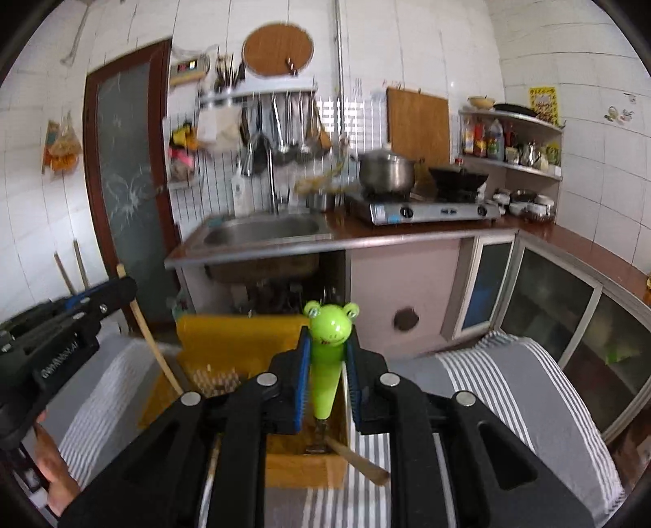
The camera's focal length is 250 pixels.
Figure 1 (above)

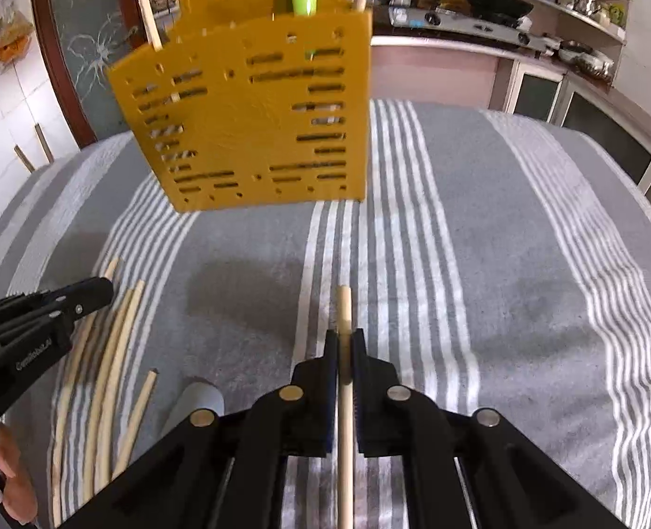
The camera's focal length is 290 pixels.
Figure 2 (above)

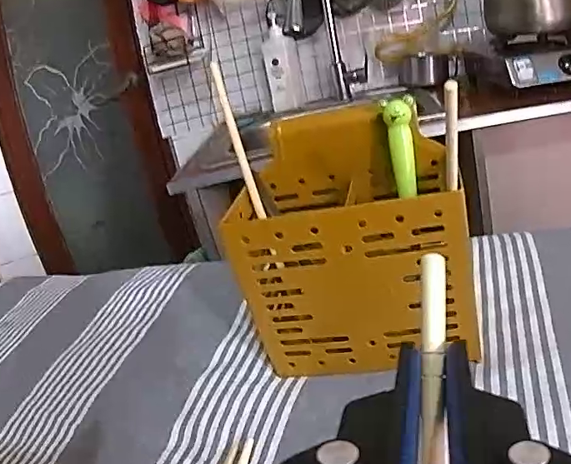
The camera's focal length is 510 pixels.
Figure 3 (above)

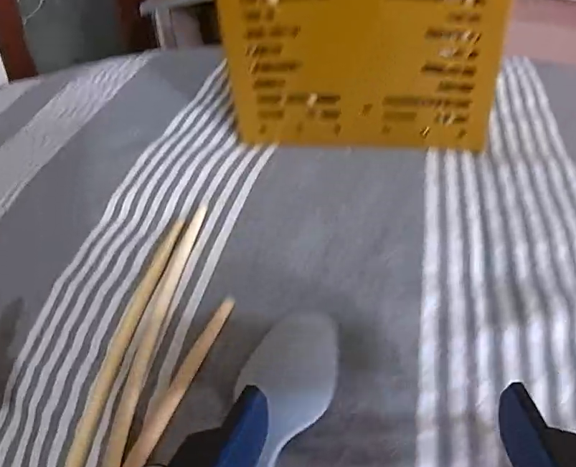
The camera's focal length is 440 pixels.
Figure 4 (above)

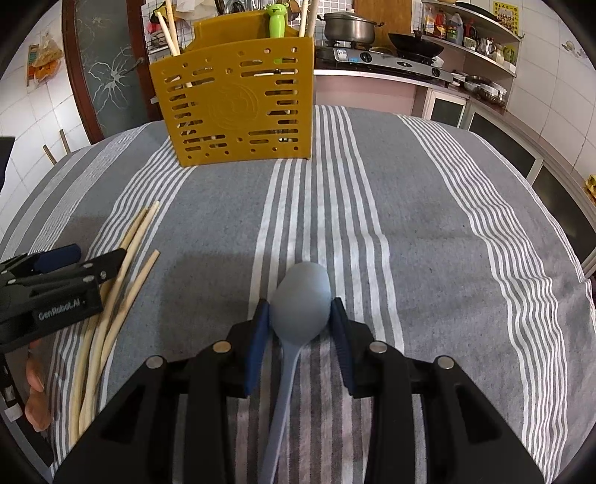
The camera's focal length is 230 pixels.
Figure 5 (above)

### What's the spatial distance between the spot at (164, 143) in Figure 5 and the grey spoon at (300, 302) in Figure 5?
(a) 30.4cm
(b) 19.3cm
(a) 30.4cm

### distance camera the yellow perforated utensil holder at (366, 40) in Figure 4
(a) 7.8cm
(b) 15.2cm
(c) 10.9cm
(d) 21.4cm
(d) 21.4cm

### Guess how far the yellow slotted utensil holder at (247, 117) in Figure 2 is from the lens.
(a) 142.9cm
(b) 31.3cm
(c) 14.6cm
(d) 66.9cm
(c) 14.6cm

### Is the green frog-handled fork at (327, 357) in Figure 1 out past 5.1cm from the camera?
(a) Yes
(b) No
(a) Yes

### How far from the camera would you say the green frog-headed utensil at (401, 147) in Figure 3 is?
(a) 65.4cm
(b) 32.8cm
(b) 32.8cm

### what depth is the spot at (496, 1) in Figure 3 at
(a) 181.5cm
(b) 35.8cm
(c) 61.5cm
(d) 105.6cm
(d) 105.6cm

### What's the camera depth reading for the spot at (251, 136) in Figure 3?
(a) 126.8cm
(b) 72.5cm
(a) 126.8cm

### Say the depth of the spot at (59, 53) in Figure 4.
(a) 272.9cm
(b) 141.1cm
(b) 141.1cm

